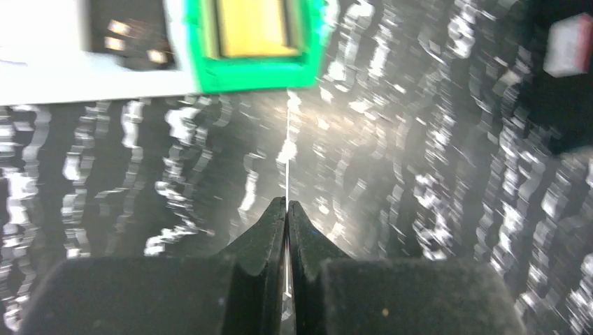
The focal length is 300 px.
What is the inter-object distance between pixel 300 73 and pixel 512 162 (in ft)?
0.991

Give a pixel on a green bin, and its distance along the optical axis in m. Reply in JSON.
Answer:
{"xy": [252, 70], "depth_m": 0.305}

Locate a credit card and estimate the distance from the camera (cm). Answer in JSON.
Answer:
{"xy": [287, 157], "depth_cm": 36.0}

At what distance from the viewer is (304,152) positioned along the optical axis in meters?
0.361

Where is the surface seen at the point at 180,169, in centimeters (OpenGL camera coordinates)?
(-12.9, 0.1, -35.1)

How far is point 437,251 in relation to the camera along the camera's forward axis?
0.397 m

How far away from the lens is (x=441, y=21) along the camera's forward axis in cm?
35.4

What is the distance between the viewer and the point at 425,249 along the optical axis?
0.395 meters

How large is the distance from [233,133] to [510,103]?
1.138 feet

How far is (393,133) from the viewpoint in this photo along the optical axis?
0.368 m

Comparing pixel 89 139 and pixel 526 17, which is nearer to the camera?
pixel 89 139

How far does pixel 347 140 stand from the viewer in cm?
36.4

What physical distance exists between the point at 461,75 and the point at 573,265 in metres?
0.317

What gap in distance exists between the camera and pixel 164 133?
1.127 feet

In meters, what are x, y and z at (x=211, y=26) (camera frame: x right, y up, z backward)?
(-0.081, 0.147, -0.306)

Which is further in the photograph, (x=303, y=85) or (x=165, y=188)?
(x=165, y=188)

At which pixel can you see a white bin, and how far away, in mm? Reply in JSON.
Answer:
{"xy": [70, 77], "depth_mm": 314}

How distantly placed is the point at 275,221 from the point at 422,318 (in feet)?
0.277

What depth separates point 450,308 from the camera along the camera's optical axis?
0.100 feet

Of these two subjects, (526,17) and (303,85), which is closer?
(303,85)
